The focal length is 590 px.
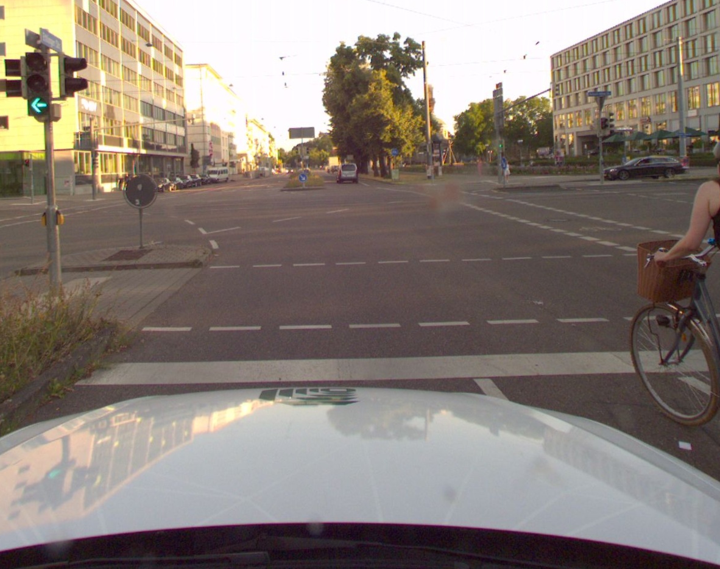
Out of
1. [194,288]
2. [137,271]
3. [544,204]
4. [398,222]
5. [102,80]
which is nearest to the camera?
[194,288]

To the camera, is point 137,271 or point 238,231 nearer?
point 137,271

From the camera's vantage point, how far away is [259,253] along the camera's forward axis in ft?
36.3

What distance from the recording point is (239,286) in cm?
800

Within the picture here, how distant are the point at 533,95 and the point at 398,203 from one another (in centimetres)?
1967

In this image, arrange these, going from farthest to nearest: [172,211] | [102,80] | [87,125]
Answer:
1. [102,80]
2. [87,125]
3. [172,211]

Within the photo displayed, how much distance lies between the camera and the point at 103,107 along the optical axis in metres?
56.1

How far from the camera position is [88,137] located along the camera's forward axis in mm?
43129

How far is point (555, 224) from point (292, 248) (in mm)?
6919

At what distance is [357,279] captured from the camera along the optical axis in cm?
849

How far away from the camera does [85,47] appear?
5108 centimetres

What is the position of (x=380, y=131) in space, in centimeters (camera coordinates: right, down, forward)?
(191, -1495, 5782)

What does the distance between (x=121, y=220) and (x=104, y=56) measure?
4628 cm

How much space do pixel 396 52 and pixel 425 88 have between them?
49.0 ft

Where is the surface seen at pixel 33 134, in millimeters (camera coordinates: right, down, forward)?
(-29504, -12938, 48990)

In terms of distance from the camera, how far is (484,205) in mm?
20270

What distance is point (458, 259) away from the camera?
10096 millimetres

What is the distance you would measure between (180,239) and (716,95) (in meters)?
85.1

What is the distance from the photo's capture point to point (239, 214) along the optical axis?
63.9ft

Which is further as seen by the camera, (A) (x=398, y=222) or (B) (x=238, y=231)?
(A) (x=398, y=222)

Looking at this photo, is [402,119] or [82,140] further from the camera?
[402,119]

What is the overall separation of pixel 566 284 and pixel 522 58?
1724 centimetres

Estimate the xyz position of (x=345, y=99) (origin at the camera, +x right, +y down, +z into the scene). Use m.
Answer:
(-1.85, -21.23, 66.97)
